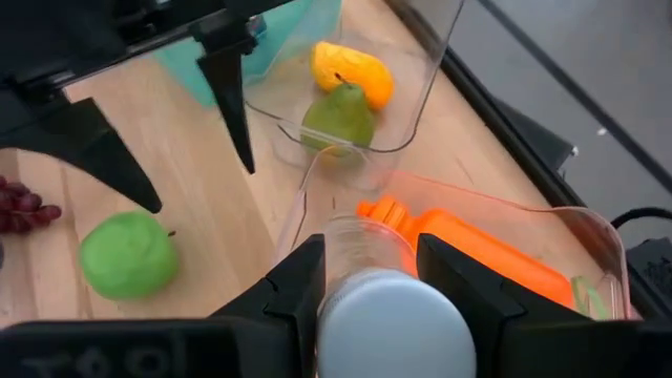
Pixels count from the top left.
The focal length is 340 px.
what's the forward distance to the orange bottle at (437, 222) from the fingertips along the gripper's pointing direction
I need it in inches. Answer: Looks like 6.5 inches.
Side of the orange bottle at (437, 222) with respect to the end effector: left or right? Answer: That's right.
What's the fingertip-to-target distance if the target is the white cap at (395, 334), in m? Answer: I'd put it at 0.047 metres.
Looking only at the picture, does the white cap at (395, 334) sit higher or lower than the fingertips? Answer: The white cap at (395, 334) is lower in the picture.
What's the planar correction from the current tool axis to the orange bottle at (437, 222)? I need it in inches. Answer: You'd move 2.9 inches to the right and 2.9 inches down.
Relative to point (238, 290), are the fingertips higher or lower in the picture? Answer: In the picture, the fingertips appear higher than point (238, 290).
